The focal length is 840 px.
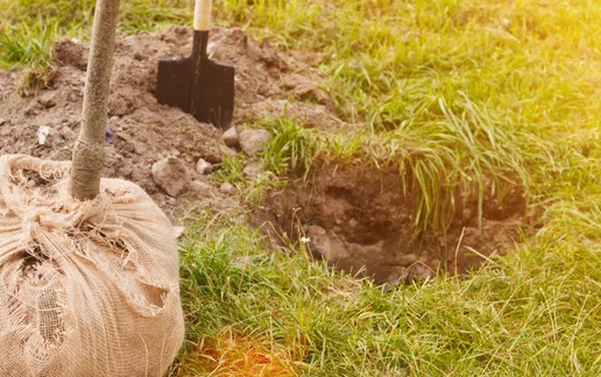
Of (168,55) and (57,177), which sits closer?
(57,177)

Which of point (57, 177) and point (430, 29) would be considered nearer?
point (57, 177)

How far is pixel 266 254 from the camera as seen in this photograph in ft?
9.13

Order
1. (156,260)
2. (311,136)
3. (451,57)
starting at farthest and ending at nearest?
(451,57) > (311,136) > (156,260)

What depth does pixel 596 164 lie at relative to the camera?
11.3ft

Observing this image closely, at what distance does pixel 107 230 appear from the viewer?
2246mm

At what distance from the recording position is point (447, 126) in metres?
3.51

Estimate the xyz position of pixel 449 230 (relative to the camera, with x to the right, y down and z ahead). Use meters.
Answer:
(0.61, 0.18, 3.46)

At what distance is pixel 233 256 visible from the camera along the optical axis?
271 centimetres

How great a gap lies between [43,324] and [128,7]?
8.42ft

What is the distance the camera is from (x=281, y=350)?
234 cm

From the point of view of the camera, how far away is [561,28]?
179 inches

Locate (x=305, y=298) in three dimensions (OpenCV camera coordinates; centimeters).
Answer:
(2, 33, 253)

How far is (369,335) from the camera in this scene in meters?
2.45

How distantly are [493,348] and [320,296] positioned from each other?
21.6 inches

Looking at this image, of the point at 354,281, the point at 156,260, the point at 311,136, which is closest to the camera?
the point at 156,260

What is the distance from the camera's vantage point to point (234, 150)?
133 inches

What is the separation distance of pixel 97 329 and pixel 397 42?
254 cm

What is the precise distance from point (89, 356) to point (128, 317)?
5.5 inches

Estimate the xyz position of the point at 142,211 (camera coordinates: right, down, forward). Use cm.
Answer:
(-45, 6, 239)

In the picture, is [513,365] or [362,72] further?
[362,72]

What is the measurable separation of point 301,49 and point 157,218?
1.93 meters

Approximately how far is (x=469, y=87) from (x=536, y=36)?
81cm
